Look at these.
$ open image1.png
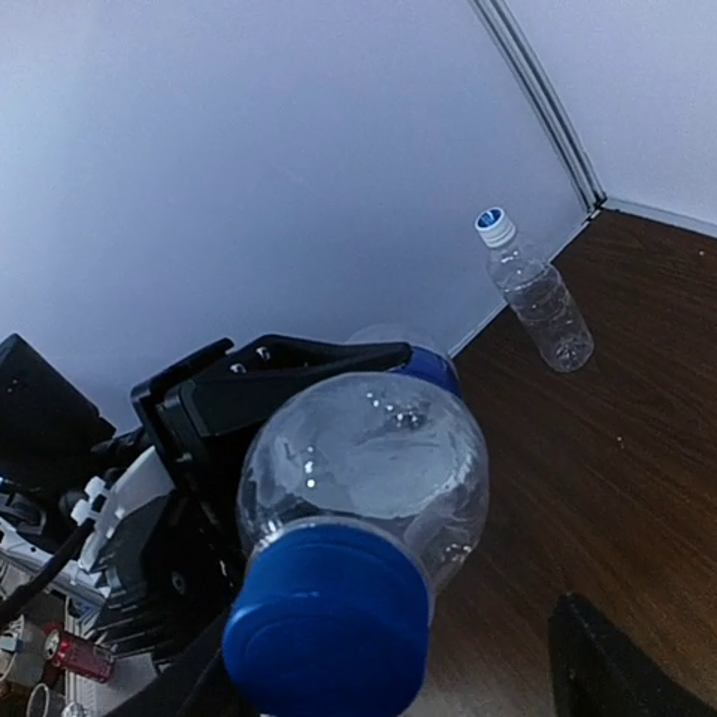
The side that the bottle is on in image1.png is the right.
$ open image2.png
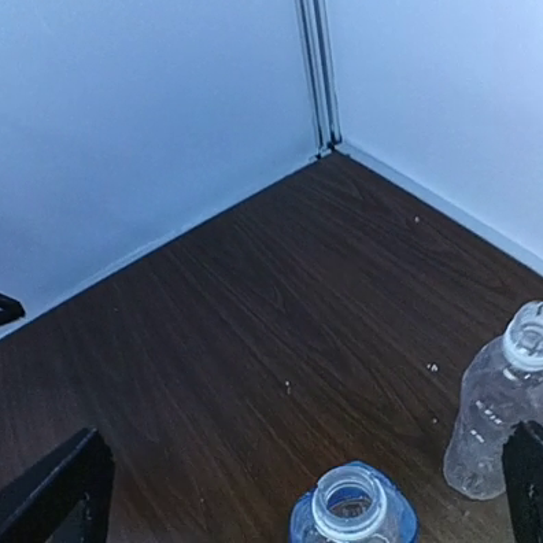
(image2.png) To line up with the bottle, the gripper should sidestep right.
